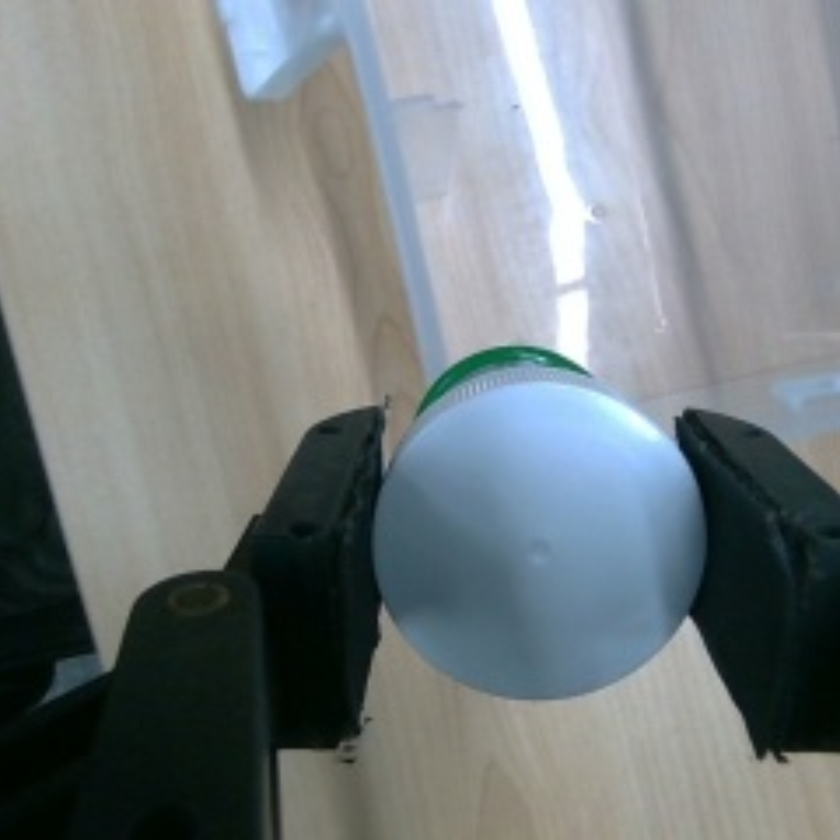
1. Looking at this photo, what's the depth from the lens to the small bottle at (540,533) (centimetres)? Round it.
9 centimetres
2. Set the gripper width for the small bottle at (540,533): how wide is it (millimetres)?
39 millimetres
